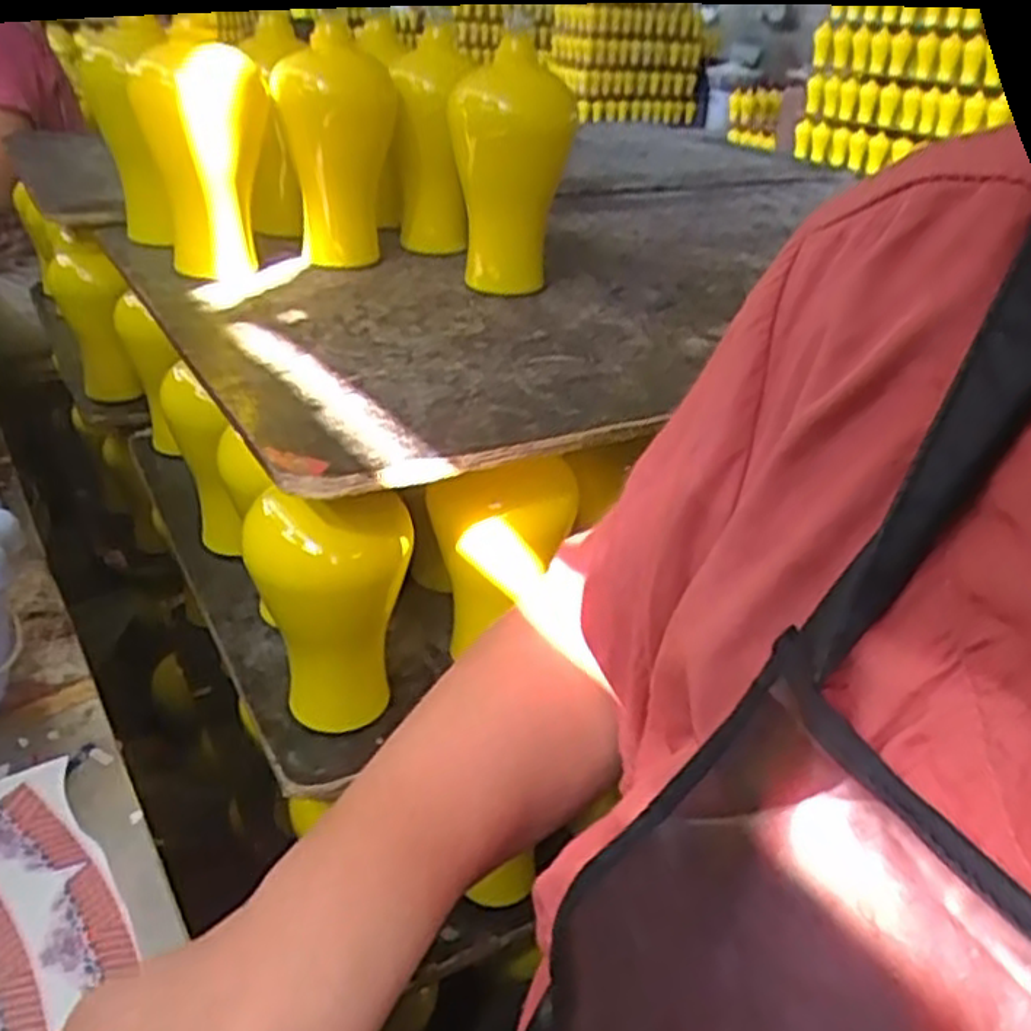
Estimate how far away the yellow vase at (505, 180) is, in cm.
77.1
